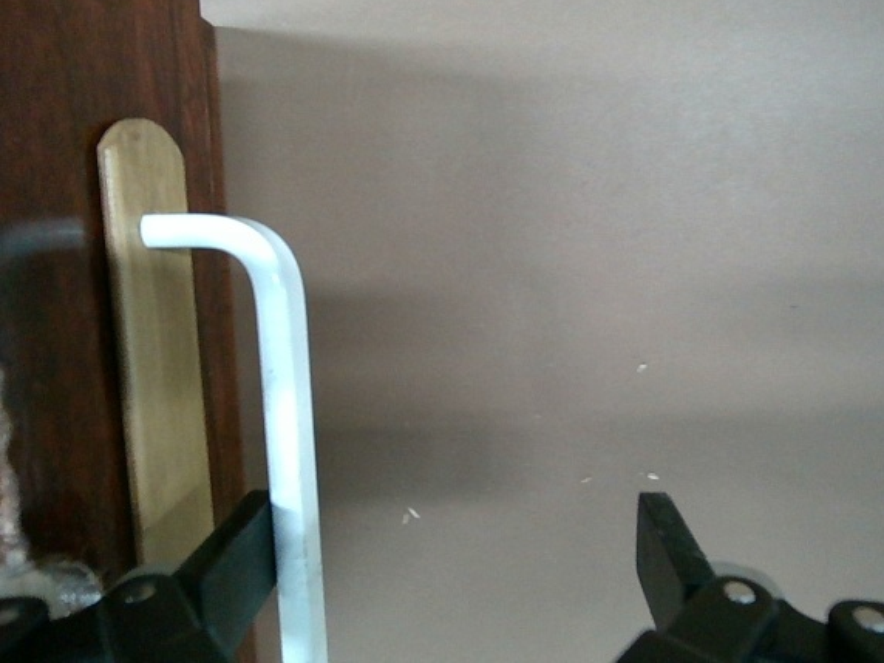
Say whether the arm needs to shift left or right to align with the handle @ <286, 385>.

left

